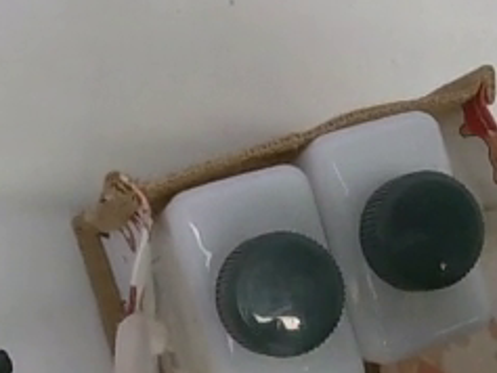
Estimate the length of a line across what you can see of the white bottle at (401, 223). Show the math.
Actual size ≈ 7.2 cm
Endpoints: (369, 123), (440, 342)
Apparent size = sqrt((440 - 369)^2 + (342 - 123)^2) = 230 px
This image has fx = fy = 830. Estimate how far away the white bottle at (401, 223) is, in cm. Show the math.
Distance from the camera = focal length * actual size / apparent size = 830 * 7.2 / 230 = 26.0 cm
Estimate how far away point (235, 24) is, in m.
0.42
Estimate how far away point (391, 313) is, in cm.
25.3
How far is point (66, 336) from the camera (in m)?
0.39
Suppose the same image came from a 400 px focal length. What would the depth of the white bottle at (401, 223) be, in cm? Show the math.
Distance from the camera = focal length * actual size / apparent size = 400 * 7.2 / 230 = 12.5 cm
